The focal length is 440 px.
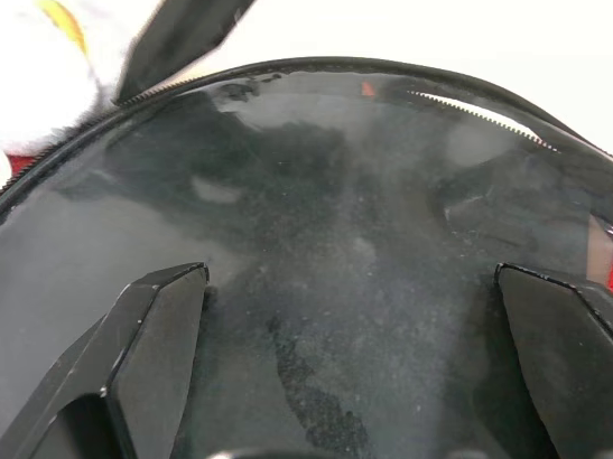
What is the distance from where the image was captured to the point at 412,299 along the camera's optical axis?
0.341ft

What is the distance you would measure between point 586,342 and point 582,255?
4.7cm

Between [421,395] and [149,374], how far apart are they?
55 millimetres

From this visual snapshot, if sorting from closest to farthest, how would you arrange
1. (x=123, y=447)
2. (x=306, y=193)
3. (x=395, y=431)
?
1. (x=123, y=447)
2. (x=395, y=431)
3. (x=306, y=193)

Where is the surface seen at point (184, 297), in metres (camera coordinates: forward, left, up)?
(0.089, 0.024, -0.014)

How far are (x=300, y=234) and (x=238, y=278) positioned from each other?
2.0 cm

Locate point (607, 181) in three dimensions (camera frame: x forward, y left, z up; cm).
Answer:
(11.7, -8.2, 1.3)

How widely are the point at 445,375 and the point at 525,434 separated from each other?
0.019m

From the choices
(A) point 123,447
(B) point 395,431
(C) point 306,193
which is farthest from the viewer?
(C) point 306,193

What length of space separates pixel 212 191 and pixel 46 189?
0.168ft

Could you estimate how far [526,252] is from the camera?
0.110 meters

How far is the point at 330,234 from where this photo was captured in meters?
0.118

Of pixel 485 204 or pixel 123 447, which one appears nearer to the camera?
pixel 123 447

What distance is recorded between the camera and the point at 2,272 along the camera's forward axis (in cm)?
11.6

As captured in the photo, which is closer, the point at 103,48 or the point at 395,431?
the point at 395,431

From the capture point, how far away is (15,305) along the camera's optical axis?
0.110 metres

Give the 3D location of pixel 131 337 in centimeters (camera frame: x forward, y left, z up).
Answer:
(6.6, 2.6, -1.6)

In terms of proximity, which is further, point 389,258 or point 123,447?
point 389,258

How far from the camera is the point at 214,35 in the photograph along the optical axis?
0.122 meters

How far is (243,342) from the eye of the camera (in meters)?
0.101

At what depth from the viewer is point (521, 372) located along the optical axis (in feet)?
0.285

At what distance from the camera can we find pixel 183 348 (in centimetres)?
8.5

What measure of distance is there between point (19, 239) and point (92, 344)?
7.5cm
